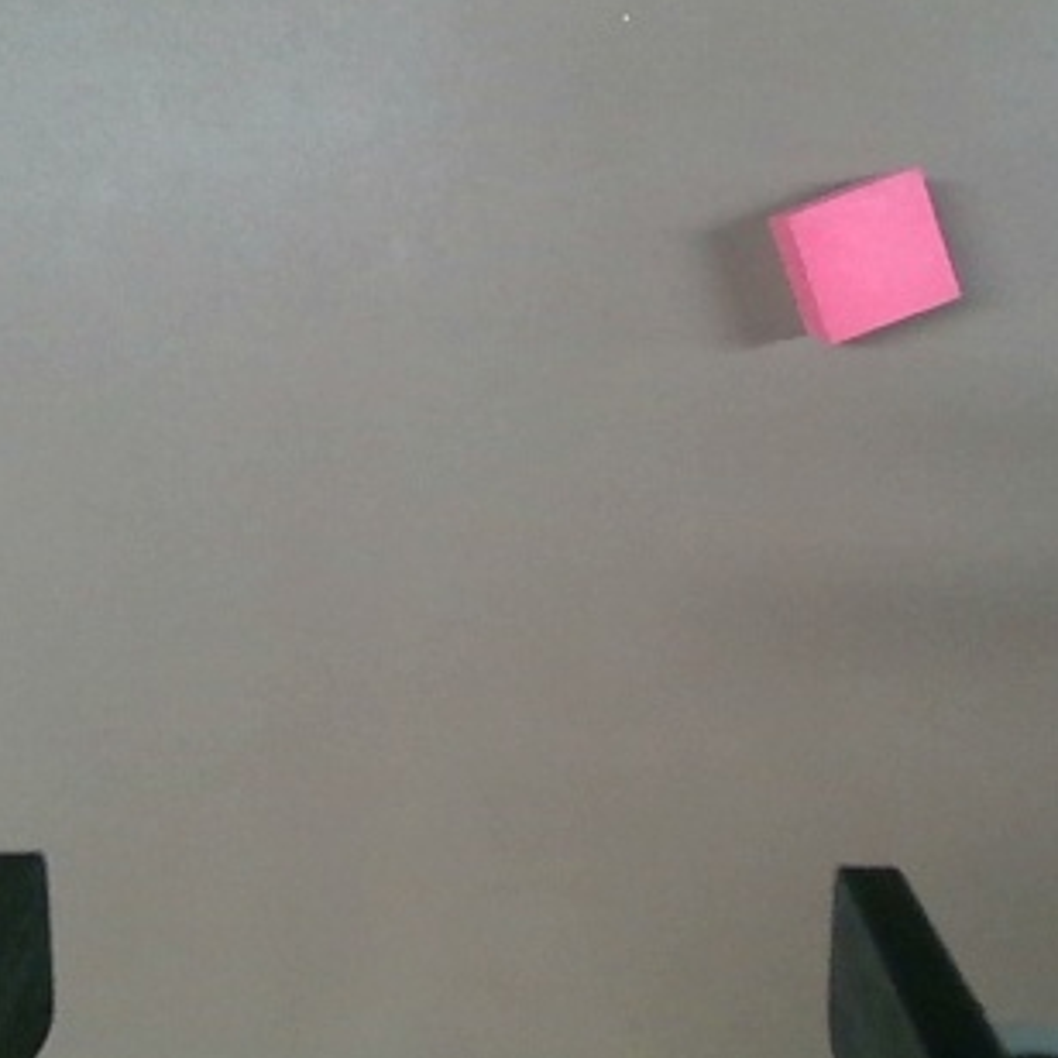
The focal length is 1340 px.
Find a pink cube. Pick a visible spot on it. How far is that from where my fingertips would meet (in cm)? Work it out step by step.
Where the fingertips would meet: pixel (442, 940), depth ≈ 16.4 cm
Pink cube: pixel (863, 249), depth ≈ 57.4 cm
Forward = object depth - fingertip depth = 57.4 - 16.4 = 41.0 cm
Right of the fingertips ≈ 15.6 cm
Down from the fingertips ≈ -14.3 cm
Total distance = √(forward² + right² + down²) = √(41.0² + 15.6² + (-14.3)²) = 46.1 cm
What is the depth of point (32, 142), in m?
0.64
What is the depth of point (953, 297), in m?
0.57
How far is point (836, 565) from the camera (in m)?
0.65
